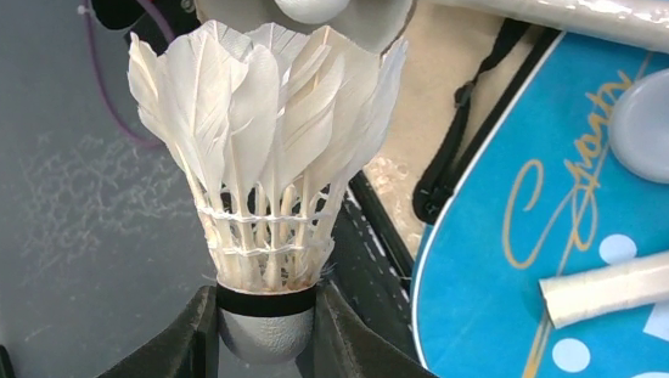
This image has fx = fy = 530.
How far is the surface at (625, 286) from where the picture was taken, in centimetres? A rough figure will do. Approx. 32 cm
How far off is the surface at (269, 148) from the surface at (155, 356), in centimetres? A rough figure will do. Approx. 5 cm
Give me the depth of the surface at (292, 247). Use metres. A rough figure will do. Approx. 0.12 m
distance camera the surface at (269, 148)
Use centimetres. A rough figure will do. Approx. 11 cm
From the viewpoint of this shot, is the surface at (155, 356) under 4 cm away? Nope
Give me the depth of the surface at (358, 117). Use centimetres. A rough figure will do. Approx. 11 cm
